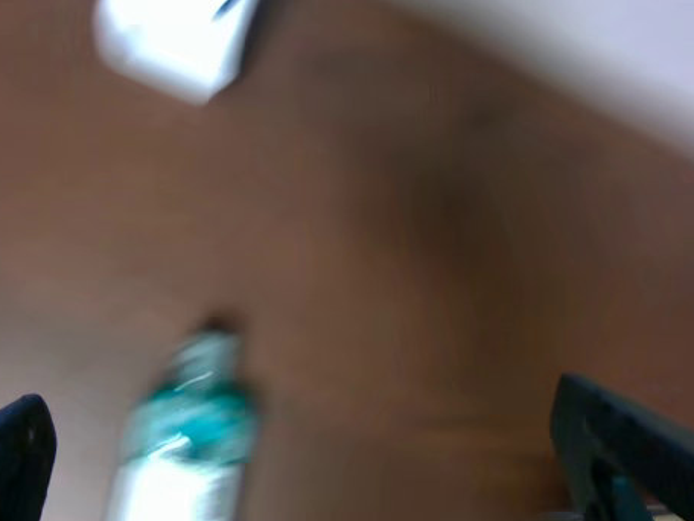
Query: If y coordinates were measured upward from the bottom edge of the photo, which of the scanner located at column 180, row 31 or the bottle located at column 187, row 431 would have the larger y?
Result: the scanner
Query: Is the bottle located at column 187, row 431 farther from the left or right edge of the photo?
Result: right
